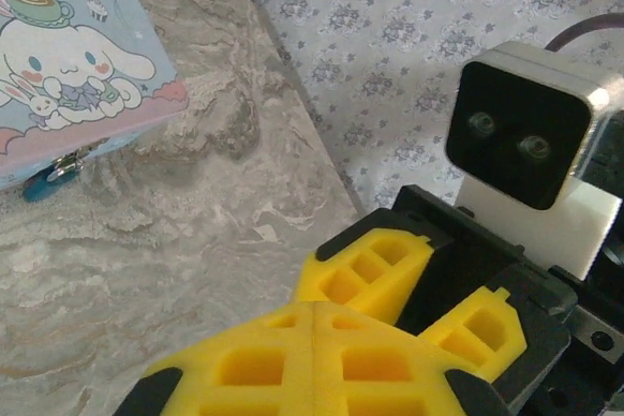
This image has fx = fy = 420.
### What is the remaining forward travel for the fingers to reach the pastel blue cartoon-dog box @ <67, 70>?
Along the gripper's pointing direction, the pastel blue cartoon-dog box @ <67, 70> lies ahead of the fingertips by 15.9 centimeters.

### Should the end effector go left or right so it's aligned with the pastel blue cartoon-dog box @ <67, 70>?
To line up with the pastel blue cartoon-dog box @ <67, 70>, the gripper must shift left.

